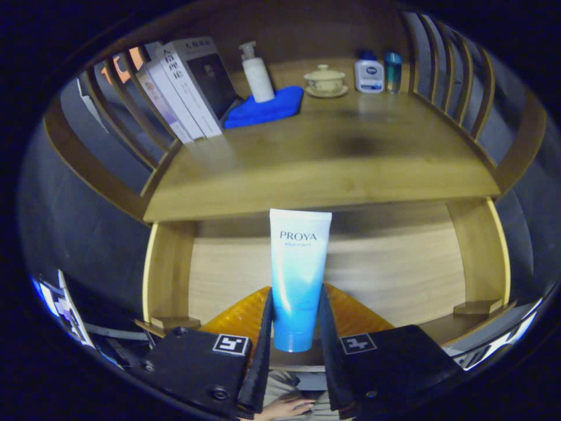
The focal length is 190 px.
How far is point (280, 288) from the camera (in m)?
0.121
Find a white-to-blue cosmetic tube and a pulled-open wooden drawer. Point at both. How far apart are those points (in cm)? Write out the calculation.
White-to-blue cosmetic tube: at (297, 269), depth ≈ 12.3 cm
Pulled-open wooden drawer: at (398, 275), depth ≈ 24.4 cm
Gap across the image ≈ 16.6 cm
Depth gap = 24.4 - 12.3 = 12.1 cm
Distance = sqrt(gap across the image^2 + depth gap^2) = sqrt(16.6^2 + 12.1^2) = 20.5 cm
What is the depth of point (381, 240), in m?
0.276
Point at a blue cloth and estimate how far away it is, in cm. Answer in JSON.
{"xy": [265, 109], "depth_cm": 28.2}
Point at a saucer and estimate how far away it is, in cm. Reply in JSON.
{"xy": [326, 95], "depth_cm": 29.4}
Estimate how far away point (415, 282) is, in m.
0.232
